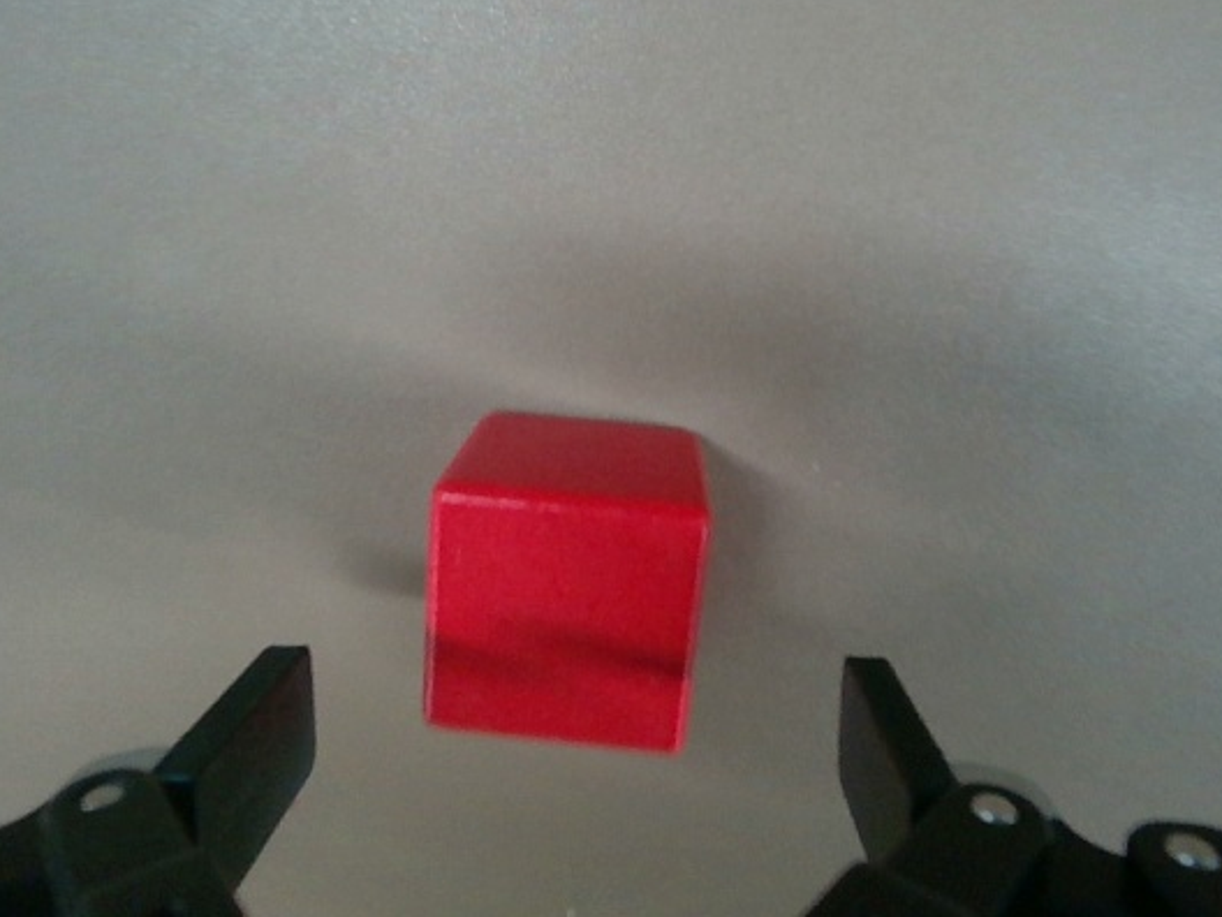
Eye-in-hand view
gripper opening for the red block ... 50 millimetres.
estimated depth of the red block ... 160 millimetres.
